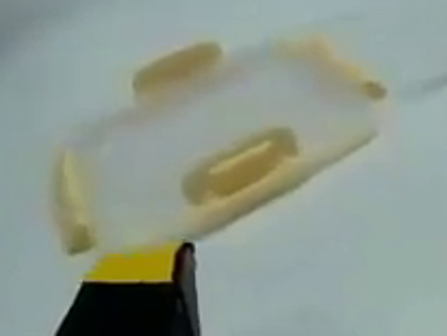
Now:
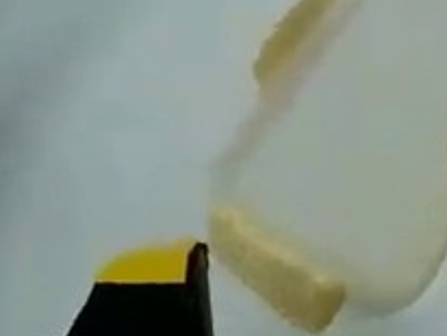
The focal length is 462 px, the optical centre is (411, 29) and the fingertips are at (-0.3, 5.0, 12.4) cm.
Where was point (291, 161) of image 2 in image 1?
[125, 150]
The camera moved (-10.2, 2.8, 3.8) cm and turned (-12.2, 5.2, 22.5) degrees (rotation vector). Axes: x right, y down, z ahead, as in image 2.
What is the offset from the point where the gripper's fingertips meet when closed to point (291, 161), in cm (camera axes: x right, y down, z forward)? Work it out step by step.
Same point in image 1: (125, 150)
Lens distortion: too large to triangulate
Depth by eye ≈ 18.8 cm
Right of the camera ≈ -5.1 cm
Down from the camera ≈ 5.7 cm
Offset = (right, down, depth) − fingertips = (-5.1, 5.7, 18.8) − (-0.3, 5.0, 12.4) = (-4.8, 0.7, 6.4) cm
Would the fingertips close on that exact spot? no
